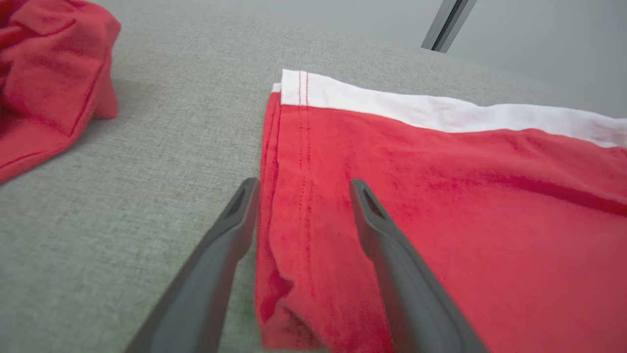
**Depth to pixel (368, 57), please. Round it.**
around 25 centimeters

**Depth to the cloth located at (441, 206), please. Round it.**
around 13 centimeters

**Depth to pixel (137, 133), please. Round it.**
around 14 centimeters

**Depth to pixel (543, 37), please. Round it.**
around 54 centimeters

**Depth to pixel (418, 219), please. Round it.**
around 13 centimeters

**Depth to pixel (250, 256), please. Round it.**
around 11 centimeters

